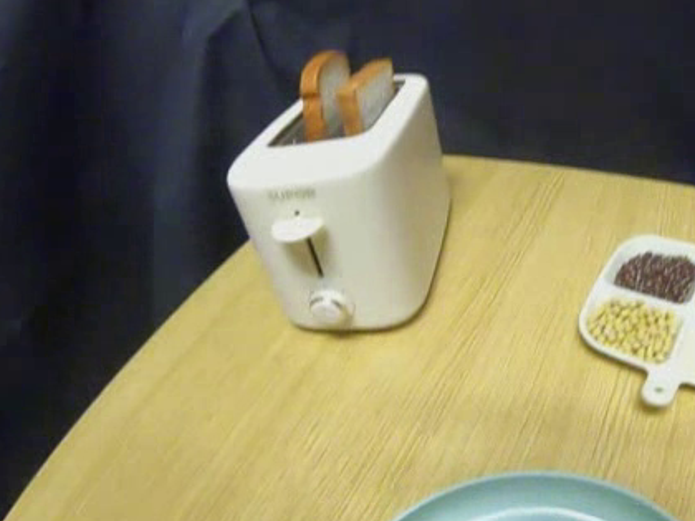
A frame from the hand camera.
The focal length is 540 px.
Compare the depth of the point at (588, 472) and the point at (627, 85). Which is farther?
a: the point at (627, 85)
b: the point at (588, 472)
a
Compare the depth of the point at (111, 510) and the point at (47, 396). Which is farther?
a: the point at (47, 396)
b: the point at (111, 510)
a
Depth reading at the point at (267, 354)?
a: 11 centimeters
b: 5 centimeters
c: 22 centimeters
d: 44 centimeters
d
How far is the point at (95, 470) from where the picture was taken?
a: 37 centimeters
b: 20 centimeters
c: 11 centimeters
a
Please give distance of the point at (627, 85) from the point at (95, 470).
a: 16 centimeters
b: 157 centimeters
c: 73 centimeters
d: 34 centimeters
c
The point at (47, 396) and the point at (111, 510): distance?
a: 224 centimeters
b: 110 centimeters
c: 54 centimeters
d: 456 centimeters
c
